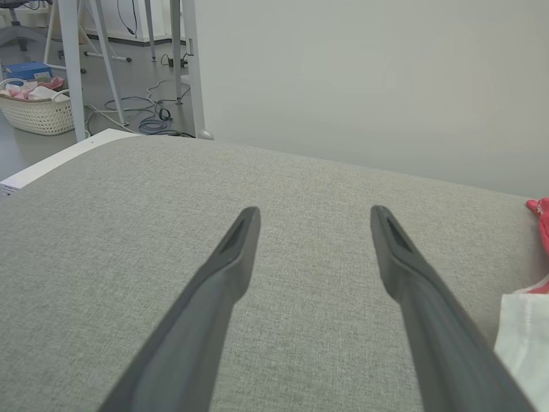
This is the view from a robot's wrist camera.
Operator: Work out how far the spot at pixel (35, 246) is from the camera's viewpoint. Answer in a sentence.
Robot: It's about 25.4cm away.
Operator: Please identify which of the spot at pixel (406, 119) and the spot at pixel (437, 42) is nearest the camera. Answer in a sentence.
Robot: The spot at pixel (437, 42) is nearer.
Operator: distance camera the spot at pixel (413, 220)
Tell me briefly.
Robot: Depth: 29.1cm.
